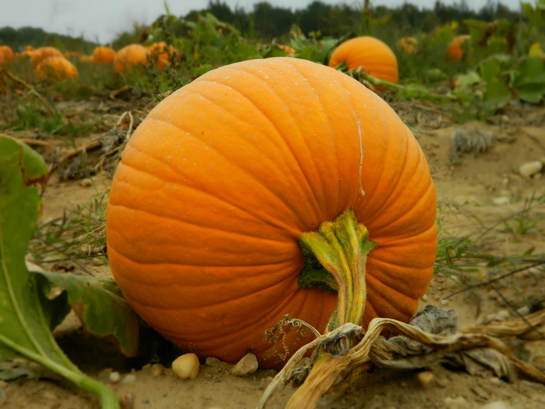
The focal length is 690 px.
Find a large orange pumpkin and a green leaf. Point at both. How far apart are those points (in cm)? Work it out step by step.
Large orange pumpkin: at (261, 202), depth ~ 62.5 cm
Green leaf: at (98, 307), depth ~ 63.3 cm
Offset in the image plane ~ 17.8 cm
Depth offset = 63.3 - 62.5 = 0.8 cm
Distance = sqrt(offset in the image plane**2 + depth offset**2) = sqrt(17.8**2 + 0.8**2) = 17.8 cm
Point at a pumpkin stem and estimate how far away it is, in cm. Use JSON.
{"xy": [339, 264], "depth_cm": 61.9}
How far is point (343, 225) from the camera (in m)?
0.643
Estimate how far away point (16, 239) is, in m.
0.589
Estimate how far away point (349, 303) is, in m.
0.595
